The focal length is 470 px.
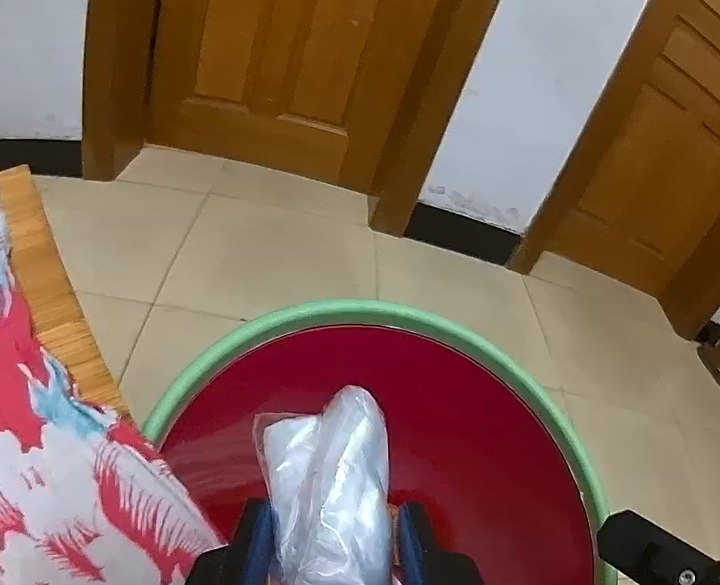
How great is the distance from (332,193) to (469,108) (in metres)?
0.529

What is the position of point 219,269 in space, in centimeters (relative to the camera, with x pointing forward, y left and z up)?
(108.4, 32.9, 6.2)

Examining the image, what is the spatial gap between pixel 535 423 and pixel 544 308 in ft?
3.996

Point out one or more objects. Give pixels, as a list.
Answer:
- crumpled clear plastic bag (331,518)

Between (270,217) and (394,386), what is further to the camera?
(270,217)

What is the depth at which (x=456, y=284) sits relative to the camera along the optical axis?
1.314 m

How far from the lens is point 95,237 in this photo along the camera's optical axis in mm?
1061

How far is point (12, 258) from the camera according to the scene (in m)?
0.204

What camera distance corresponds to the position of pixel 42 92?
105.8 centimetres

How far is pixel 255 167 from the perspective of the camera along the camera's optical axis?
1.496 m

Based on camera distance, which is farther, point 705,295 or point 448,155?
point 705,295

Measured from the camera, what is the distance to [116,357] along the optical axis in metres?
0.820

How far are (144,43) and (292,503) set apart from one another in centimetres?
148.8

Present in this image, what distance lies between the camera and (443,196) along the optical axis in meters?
1.333

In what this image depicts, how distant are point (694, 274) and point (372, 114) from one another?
141.6 centimetres

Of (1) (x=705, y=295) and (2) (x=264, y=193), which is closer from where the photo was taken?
(2) (x=264, y=193)

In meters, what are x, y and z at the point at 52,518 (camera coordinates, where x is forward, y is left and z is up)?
(0.119, 0.103, -0.070)

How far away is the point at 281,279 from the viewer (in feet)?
3.664
